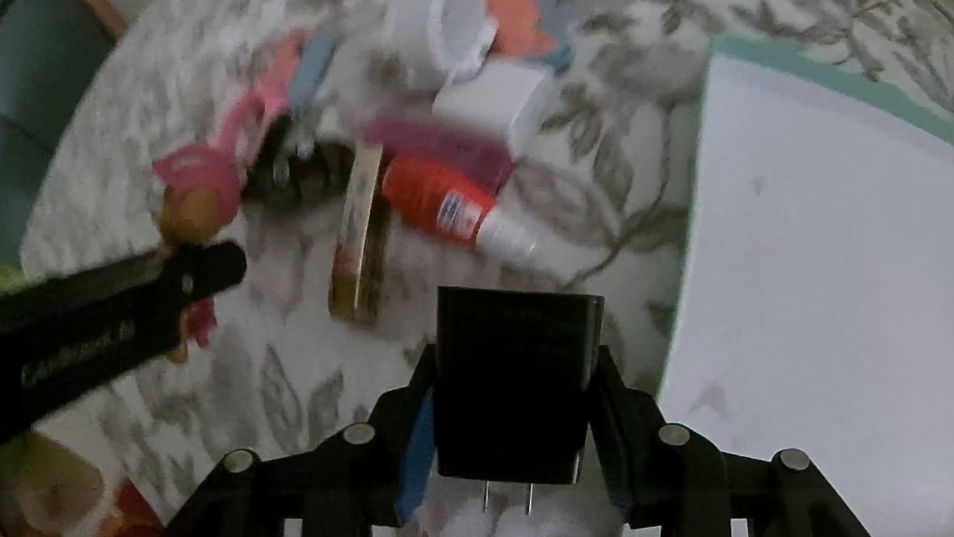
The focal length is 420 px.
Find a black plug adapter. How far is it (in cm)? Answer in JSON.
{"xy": [514, 378], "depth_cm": 10.0}
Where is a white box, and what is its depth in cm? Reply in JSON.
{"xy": [496, 101], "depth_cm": 17.6}
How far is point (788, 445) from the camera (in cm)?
12.9
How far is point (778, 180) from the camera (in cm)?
16.5
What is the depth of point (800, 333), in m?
0.143
